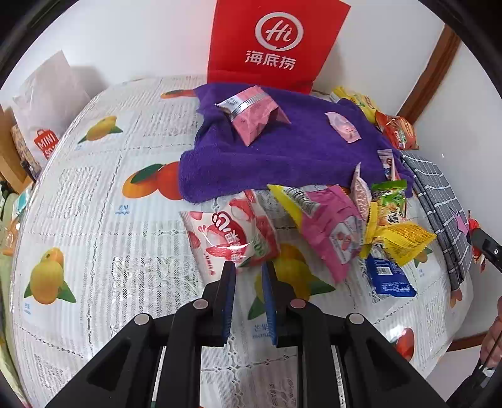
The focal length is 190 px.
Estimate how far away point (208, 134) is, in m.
0.192
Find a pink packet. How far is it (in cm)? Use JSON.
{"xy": [250, 109], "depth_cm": 22.1}
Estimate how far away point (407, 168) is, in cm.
30.0
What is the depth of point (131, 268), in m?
0.141
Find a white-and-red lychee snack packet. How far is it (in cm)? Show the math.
Position in the image: (239, 234)
Edge pixels: (190, 248), (271, 222)
Size in pixels = sqrt((271 - 190)^2 + (248 - 222)^2) = 85 px
Actual size ≈ 7.2 cm
Depth = focal length * actual size / size in pixels = 190 * 7.2 / 85 = 16.1 cm
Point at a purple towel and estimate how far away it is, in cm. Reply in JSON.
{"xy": [306, 152], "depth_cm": 25.5}
